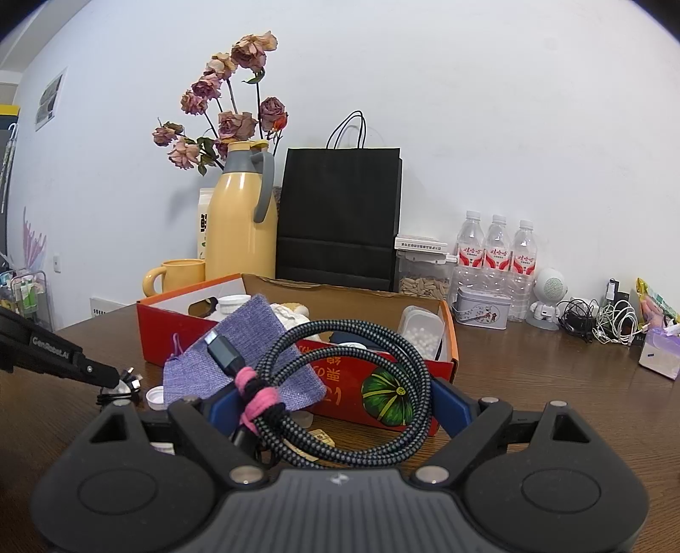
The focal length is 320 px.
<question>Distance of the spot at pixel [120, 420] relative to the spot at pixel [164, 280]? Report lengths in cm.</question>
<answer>55.9 cm</answer>
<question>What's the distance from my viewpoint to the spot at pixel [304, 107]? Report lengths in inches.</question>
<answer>27.0 in</answer>
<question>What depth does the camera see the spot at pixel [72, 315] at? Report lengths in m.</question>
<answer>1.136 m</answer>
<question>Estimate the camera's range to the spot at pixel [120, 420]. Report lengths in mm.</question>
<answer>70 mm</answer>
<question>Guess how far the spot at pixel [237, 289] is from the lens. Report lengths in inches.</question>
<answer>19.3 in</answer>
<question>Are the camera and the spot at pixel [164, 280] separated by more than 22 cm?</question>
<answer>Yes</answer>
